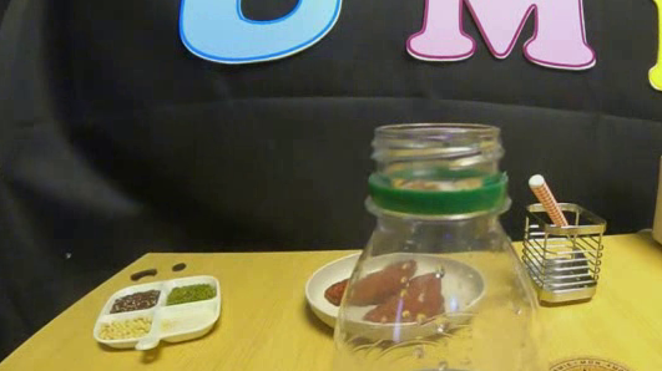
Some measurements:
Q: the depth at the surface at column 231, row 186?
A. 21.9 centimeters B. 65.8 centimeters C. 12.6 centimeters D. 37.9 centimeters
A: B
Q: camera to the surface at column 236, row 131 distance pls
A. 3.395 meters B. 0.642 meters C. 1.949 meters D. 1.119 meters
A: B
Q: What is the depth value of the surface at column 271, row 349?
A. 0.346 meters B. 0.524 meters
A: A
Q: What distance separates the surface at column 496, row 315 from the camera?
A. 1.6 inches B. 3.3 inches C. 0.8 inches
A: B
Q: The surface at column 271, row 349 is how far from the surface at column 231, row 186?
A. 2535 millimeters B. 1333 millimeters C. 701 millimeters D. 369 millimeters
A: D
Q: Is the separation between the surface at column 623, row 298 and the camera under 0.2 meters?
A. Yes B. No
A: B
